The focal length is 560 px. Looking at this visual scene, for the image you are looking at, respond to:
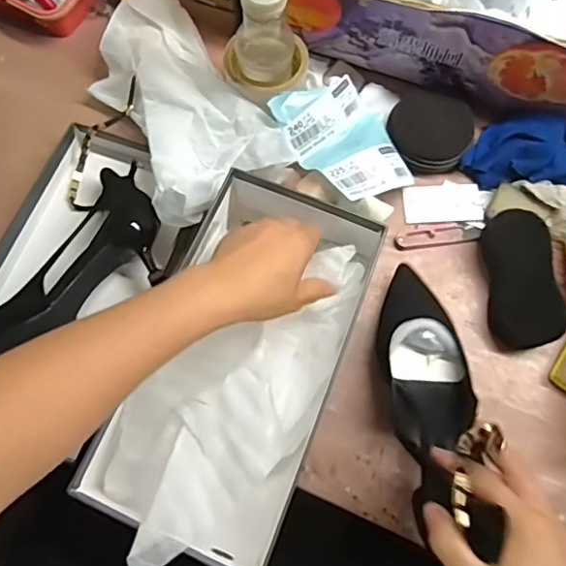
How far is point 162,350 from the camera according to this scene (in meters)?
0.383

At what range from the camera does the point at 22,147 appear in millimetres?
629

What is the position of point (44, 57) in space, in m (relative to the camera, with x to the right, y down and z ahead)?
(-0.298, -0.283, 0.664)

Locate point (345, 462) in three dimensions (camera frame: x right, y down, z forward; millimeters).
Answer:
(55, 155, 538)

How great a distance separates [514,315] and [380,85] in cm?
28.5

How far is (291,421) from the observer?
1.637ft

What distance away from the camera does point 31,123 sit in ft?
2.099

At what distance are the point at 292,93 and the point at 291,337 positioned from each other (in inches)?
9.67

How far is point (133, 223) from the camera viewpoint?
21.22 inches

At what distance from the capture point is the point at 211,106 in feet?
1.838

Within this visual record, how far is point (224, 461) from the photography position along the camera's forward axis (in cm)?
43.3

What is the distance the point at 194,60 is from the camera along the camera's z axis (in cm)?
60.1

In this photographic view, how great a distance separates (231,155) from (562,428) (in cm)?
40.4

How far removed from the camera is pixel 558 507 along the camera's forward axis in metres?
0.529

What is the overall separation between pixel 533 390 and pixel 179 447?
0.335 m

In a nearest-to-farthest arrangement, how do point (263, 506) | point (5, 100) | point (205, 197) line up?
point (263, 506) → point (205, 197) → point (5, 100)

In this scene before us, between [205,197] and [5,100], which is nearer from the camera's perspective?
[205,197]

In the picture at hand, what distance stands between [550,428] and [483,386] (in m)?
0.071

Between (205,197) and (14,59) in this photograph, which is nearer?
(205,197)

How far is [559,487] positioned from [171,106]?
1.677ft

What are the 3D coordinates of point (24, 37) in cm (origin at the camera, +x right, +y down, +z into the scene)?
(-32.3, -30.8, 66.0)

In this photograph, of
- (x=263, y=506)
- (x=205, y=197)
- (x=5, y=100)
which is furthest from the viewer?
(x=5, y=100)
